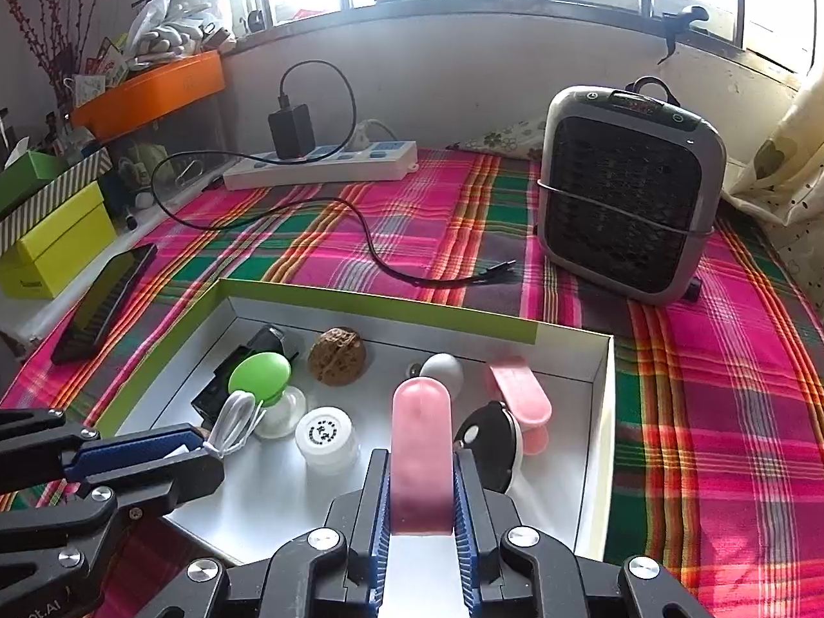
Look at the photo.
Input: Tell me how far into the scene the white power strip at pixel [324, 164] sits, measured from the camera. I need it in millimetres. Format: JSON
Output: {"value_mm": 406}
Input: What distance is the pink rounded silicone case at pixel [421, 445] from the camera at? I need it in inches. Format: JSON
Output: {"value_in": 4.3}
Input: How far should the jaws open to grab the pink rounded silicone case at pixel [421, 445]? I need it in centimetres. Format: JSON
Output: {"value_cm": 1.7}
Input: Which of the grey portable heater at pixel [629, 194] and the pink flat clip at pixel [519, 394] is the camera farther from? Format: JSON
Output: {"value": "grey portable heater"}
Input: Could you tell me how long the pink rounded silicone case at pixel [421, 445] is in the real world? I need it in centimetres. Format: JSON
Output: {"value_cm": 4.7}
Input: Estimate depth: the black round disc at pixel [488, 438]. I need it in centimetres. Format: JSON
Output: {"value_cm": 15.5}
